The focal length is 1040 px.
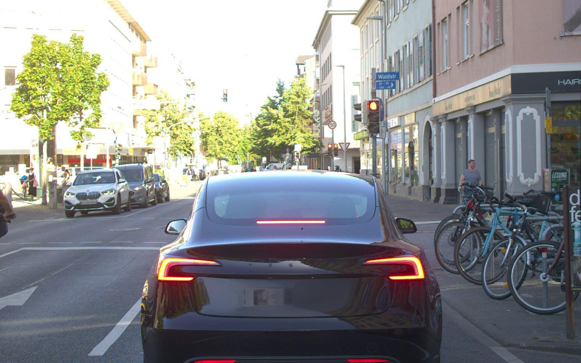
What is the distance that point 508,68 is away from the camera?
28951 mm

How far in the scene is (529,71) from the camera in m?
27.1

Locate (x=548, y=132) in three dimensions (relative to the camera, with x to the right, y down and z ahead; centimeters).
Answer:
(676, -118, 2696)

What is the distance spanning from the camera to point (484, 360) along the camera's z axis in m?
8.07

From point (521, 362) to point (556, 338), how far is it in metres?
1.19

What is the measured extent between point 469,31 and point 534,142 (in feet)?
29.2

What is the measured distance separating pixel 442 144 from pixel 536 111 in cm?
1228

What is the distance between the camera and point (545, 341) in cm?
865

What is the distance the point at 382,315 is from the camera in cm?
574

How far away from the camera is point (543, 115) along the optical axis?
88.5 feet

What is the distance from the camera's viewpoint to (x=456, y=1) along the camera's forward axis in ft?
121

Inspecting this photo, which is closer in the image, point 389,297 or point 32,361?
point 389,297

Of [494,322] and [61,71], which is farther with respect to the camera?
[61,71]

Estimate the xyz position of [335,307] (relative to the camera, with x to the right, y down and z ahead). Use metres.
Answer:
(0.26, 0.71, 5.72)

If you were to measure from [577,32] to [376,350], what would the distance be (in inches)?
888

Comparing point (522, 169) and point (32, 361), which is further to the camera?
point (522, 169)

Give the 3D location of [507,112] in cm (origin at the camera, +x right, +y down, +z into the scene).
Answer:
(634, -188, 3009)

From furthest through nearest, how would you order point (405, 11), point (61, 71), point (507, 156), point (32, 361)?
point (405, 11)
point (61, 71)
point (507, 156)
point (32, 361)

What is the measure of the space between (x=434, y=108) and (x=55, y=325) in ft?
111

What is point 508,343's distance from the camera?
879cm

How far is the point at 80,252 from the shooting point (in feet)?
59.9

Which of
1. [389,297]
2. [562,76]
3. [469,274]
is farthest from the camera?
[562,76]

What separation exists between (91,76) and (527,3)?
29.9m
